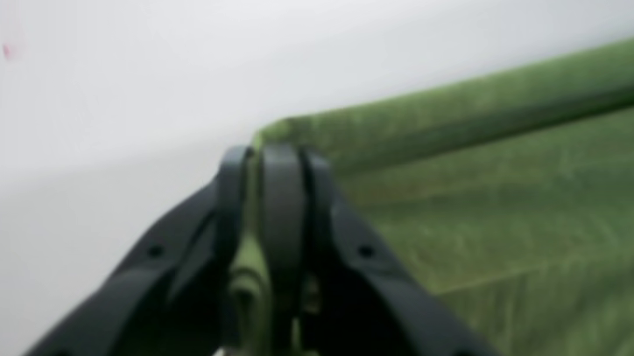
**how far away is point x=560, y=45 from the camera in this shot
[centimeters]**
about 17.9 centimeters

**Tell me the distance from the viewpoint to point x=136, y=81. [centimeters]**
about 18.7 centimeters

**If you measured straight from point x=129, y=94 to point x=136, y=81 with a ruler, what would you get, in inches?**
about 0.2 inches

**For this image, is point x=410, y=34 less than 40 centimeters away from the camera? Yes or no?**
yes

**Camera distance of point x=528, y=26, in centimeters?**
about 18.4 centimeters

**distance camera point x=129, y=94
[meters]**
about 0.187 meters

